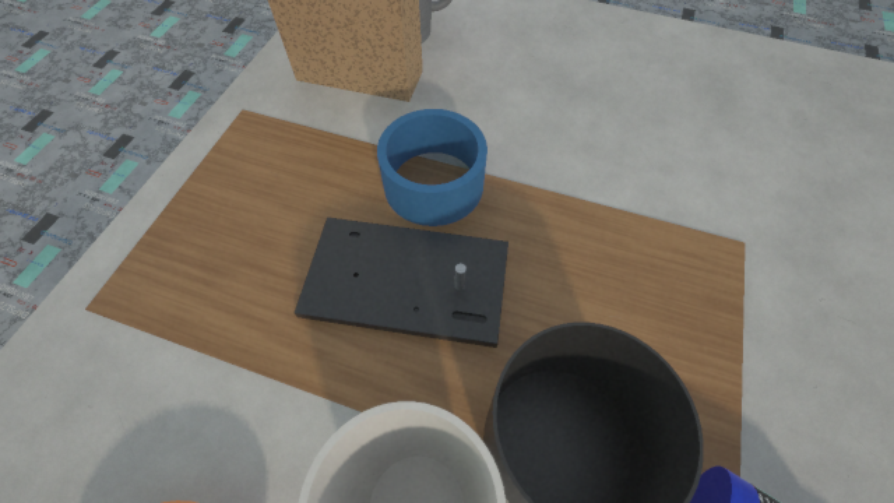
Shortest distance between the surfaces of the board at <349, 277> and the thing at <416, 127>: 0.010 metres
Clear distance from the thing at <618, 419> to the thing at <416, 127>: 0.139 metres
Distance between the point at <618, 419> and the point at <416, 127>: 0.282 metres
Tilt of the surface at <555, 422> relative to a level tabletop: 0 deg
